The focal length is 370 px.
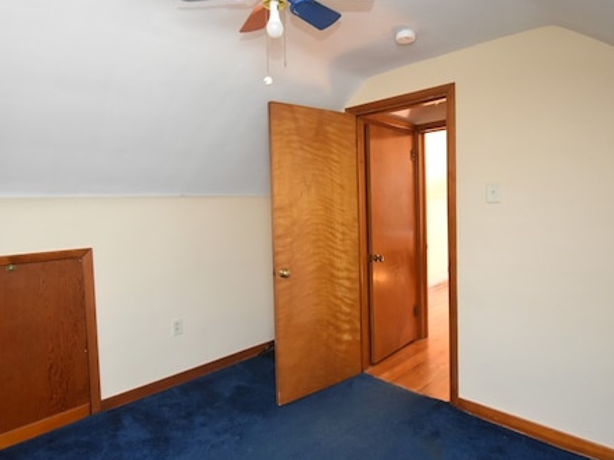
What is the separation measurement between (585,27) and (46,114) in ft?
8.54

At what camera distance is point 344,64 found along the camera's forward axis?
2454mm

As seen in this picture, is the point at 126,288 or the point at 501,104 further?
the point at 126,288

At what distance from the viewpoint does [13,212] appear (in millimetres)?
2119

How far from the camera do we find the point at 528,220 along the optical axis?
2077 millimetres

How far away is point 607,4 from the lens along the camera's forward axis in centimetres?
134

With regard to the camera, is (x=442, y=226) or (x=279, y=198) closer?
(x=279, y=198)

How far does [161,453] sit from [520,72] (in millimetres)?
2870

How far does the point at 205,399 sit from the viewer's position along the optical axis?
102 inches

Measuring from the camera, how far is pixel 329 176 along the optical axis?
8.56ft

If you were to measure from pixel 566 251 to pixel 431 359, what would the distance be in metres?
1.58

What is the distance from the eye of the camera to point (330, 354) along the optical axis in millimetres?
2708

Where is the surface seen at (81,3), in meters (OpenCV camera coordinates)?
(-0.91, -0.92, 1.48)

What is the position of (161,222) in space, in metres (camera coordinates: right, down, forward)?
(-1.04, -0.06, 2.69)

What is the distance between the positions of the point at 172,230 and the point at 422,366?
2227 mm

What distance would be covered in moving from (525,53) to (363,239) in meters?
1.56

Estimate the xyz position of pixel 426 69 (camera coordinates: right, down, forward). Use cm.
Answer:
(79, -106, 242)

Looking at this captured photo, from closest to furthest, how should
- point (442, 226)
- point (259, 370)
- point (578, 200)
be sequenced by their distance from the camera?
1. point (578, 200)
2. point (259, 370)
3. point (442, 226)

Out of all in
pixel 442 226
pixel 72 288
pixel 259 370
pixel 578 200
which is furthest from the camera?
pixel 442 226

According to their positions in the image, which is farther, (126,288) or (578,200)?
(126,288)

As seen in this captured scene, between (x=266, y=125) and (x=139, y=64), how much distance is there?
978 millimetres

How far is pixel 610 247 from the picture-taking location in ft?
6.03

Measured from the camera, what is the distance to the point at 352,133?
9.05 feet
